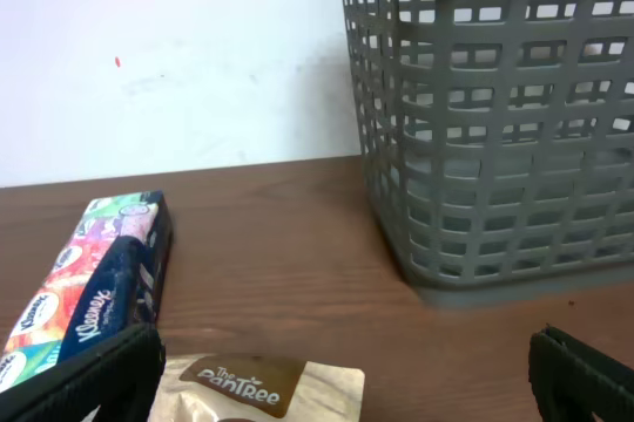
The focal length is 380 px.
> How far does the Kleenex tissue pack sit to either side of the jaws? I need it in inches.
left 7.7 inches
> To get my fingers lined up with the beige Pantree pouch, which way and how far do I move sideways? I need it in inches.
left 2.1 inches
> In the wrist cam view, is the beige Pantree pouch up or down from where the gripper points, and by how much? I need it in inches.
down 5.3 inches
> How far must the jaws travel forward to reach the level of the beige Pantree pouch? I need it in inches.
~3.8 inches
